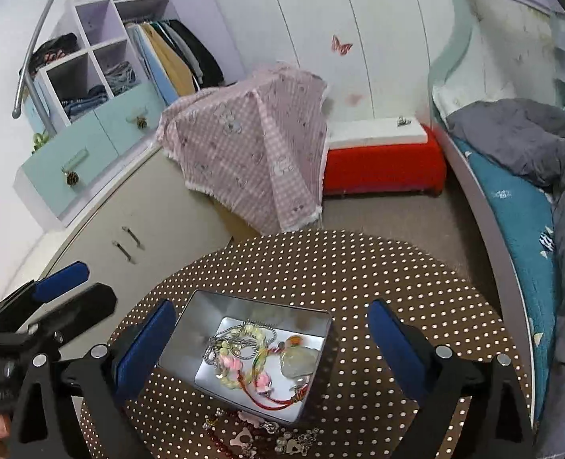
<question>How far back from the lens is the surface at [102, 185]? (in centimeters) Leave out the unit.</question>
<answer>74.5</answer>
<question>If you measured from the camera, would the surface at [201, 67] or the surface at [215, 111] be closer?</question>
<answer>surface at [215, 111]</answer>
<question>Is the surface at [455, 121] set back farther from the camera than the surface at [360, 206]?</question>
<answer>Nope</answer>
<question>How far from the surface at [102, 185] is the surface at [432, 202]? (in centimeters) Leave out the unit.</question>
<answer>163.0</answer>
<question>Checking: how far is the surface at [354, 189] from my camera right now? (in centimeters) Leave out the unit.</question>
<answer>136.5</answer>
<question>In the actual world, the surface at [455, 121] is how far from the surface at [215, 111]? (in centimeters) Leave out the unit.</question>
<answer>110.7</answer>
